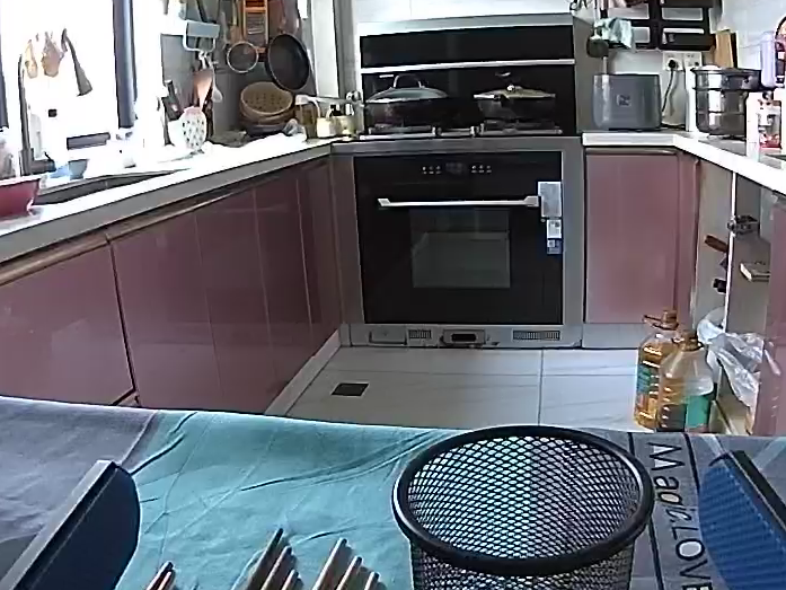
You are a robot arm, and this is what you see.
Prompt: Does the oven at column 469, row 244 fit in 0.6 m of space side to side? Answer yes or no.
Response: no

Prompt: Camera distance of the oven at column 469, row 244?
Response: The camera is 93.6 in from the oven at column 469, row 244.

